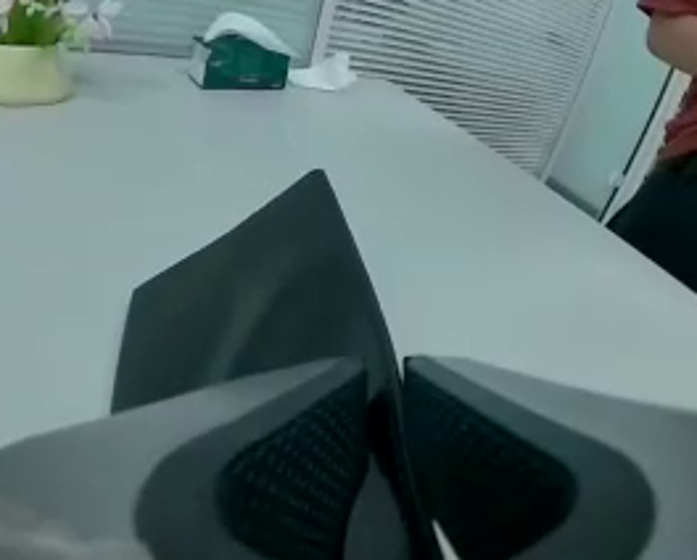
greater camera distance (the spot at (621,241), the spot at (571,22)) = the spot at (571,22)
distance camera to the spot at (648,278) = 15.6 inches
d(the spot at (571,22), the spot at (648,278)) = 40.8 inches
closest between the spot at (492,133) and the spot at (48,334) = the spot at (48,334)
the spot at (328,173) depth estimate = 16.8 inches
